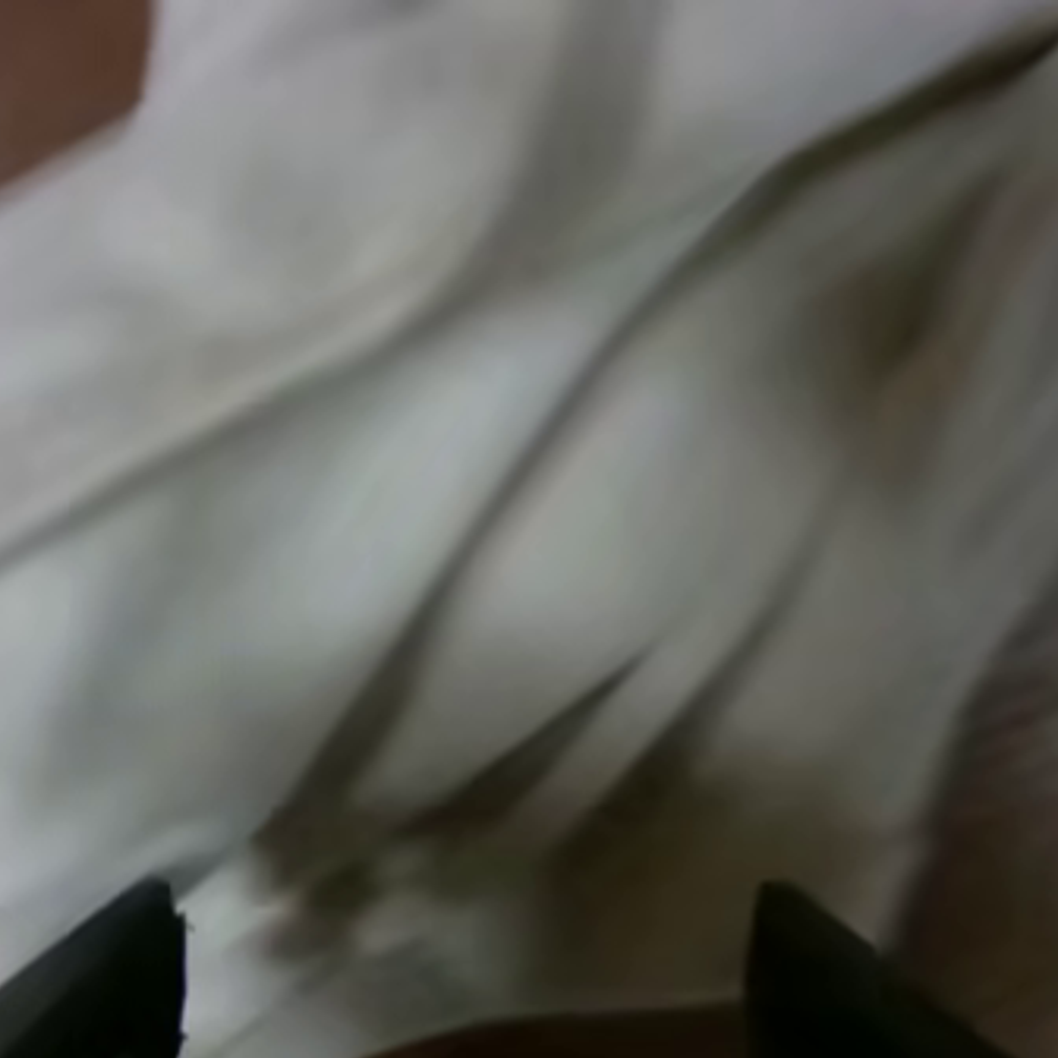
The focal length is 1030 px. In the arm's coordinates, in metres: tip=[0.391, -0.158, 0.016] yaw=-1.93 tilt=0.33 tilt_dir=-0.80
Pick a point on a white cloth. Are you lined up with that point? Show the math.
White cloth: at (392, 524)
Spot straight below the gripper: (437, 832)
Error right in the picture ≈ -0.006 m
Error up in the picture ≈ 0.035 m
Picture right, in the arm's axes = (cos(yaw), sin(yaw)) = (cos(-1.93), sin(-1.93)) = (-0.352, -0.936)
Picture up, in the arm's axes = (-sin(yaw), cos(yaw)) = (0.936, -0.352)
Move = error right · picture right + error up · picture up = -0.006 · (-0.352, -0.936) + 0.035 · (0.936, -0.352) = (0.035, -0.007) m
Goal = tip + move = (0.391, -0.158) + (0.035, -0.007) = (0.426, -0.165) m
Distance to move = √(0.035² + (-0.007)²) = 0.036 m
Lined up (within 0.02 m)? 0.036 ≥ 0.02, so no
